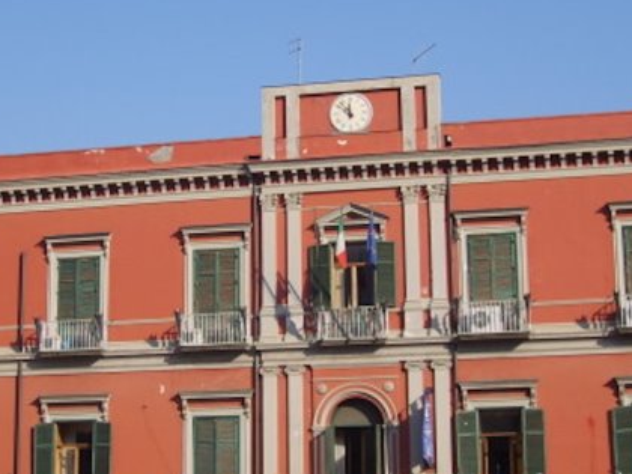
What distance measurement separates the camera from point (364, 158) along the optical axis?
33.1m

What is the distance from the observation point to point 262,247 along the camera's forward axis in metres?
33.7

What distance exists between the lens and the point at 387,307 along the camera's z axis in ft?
108

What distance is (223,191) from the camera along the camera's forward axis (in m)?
34.1

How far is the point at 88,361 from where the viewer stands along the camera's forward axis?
33882mm

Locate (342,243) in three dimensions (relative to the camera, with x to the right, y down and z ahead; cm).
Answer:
(54, 12, 3282)

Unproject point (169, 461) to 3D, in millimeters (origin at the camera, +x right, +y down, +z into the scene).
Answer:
(-3062, 4681, 33221)

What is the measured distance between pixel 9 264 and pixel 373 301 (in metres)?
8.20

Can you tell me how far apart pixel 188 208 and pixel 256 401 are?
4.45 m

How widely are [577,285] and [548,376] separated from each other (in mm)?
1940

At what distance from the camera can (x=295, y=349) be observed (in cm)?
3303

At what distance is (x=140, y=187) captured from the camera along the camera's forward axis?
34.5 metres

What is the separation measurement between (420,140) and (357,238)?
2434 mm

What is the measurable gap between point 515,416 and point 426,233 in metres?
4.12

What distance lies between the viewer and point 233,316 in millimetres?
33302

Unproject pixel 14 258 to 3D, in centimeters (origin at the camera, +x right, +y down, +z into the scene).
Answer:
(-664, 46, 3495)

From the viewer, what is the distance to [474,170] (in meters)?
32.9

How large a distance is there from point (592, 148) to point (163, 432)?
34.8 ft
